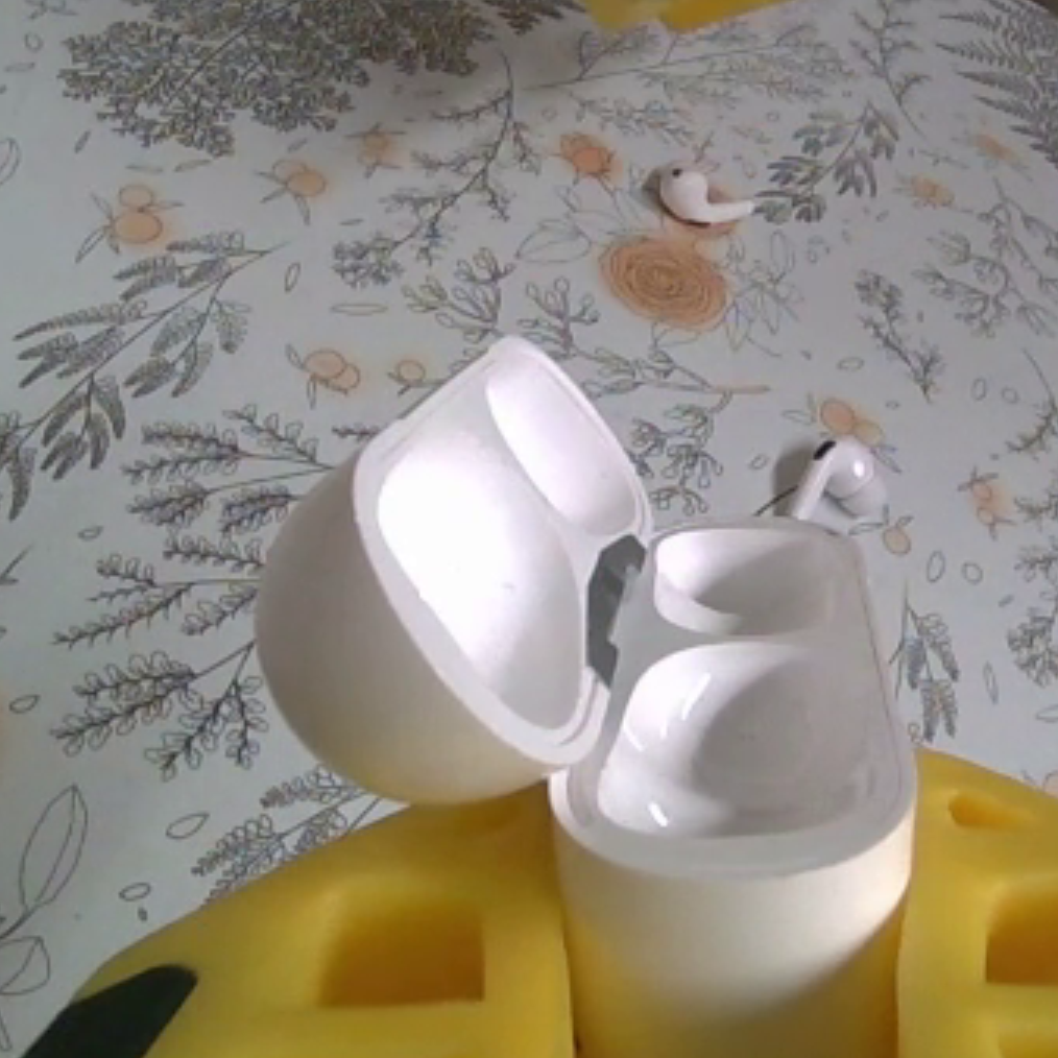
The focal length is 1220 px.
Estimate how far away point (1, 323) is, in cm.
26.7
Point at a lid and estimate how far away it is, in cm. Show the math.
Position in the image: (449, 590)
Edges: (354, 458), (585, 746)
Apparent span = √((585 - 354)² + (746 - 458)²) = 369 px
Physical span ≈ 2.1 cm
Depth = focal length · physical span / apparent span = 1220 · 2.1 / 369 = 6.9 cm
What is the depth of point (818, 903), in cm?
6.2
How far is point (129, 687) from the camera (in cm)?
22.5
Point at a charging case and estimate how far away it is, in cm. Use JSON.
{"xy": [730, 827], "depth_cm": 6.7}
